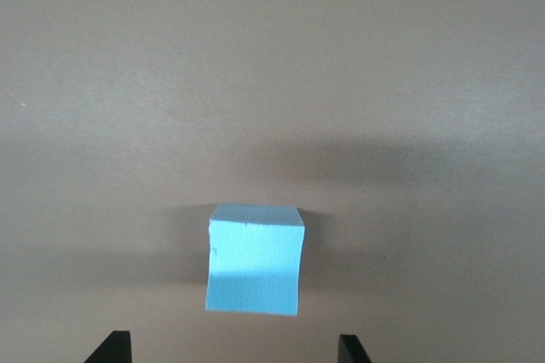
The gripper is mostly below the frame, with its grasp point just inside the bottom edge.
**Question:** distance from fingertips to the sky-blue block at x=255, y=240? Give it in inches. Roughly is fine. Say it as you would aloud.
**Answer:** Three inches.

